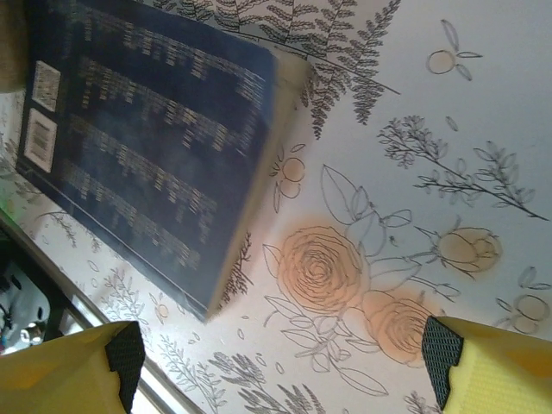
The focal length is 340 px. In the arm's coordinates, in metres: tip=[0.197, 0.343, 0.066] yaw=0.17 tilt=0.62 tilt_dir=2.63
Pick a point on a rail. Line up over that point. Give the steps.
Rail: pixel (43, 267)
Going straight down, the gripper lands at: (342, 284)
Offset right in the image ≈ -0.228 m
Offset up in the image ≈ -0.016 m, after correcting for the viewing angle (in raw pixels, the point is above the landing spot)
Image right, in the arm's axes = (cos(yaw), sin(yaw)) = (cos(0.17), sin(0.17)) = (0.986, 0.169)
Image up, in the arm's axes = (-sin(yaw), cos(yaw)) = (-0.169, 0.986)
Move = offset right * image right + offset up * image up = -0.228 * (0.986, 0.169) + (-0.016) * (-0.169, 0.986) = (-0.222, -0.054) m
Target = tip + move = (0.197, 0.343) + (-0.222, -0.054) = (-0.025, 0.289) m
Distance to move = sqrt((-0.222)^2 + (-0.054)^2) = 0.228 m
Lined up before moving (within 0.02 m)? 0.228 >= 0.02, so no
